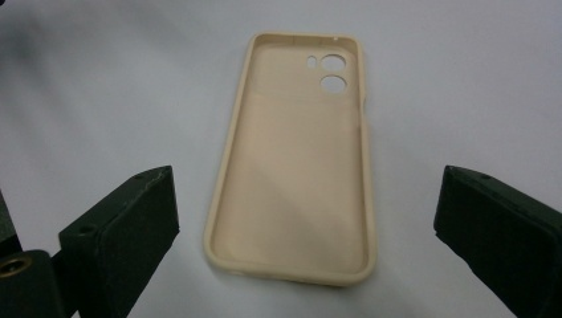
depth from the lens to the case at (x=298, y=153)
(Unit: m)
~0.169 meters
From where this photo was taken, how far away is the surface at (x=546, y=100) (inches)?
~7.5 inches
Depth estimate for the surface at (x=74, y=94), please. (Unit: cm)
~19.3 centimeters
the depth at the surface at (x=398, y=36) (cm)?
~22.6 centimeters
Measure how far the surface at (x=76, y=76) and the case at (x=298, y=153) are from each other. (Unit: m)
~0.168 meters
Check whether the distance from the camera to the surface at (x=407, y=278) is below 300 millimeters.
yes
